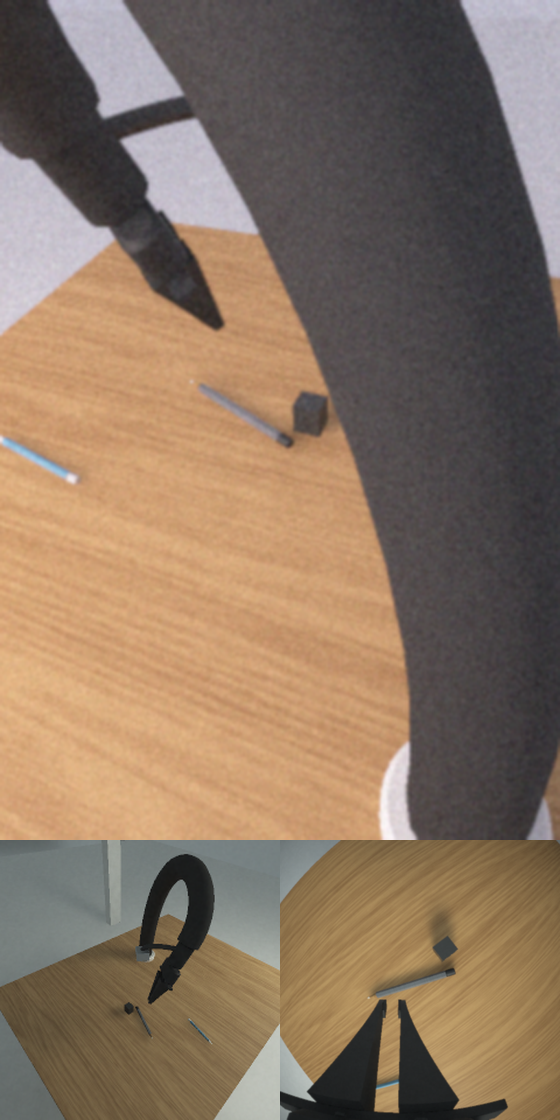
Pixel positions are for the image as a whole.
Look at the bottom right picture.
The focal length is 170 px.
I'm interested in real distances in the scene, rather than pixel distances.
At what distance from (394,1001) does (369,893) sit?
0.188 meters

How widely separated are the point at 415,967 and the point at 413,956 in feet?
0.059

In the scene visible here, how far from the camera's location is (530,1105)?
0.250m

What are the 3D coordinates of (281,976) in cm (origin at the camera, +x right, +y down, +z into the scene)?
(-29.6, -0.8, 28.3)

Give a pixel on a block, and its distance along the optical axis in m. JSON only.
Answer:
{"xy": [445, 948], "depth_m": 0.221}

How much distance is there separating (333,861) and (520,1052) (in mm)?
512

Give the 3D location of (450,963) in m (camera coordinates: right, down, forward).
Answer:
(0.045, -0.025, 0.253)

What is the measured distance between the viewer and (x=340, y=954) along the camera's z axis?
26.7 cm

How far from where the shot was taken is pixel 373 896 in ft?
0.845

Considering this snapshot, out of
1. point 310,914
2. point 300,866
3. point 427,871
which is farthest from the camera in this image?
point 300,866

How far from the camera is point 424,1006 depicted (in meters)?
0.259

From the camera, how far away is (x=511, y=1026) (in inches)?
9.79

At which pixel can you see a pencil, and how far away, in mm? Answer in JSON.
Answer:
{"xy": [414, 983], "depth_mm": 249}

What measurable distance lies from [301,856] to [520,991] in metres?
1.658

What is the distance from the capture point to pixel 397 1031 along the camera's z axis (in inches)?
10.43

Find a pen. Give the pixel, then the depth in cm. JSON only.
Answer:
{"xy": [387, 1084], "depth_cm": 26.4}

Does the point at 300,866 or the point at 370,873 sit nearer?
the point at 370,873

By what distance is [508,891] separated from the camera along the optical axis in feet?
0.779

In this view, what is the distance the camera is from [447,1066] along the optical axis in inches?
10.27
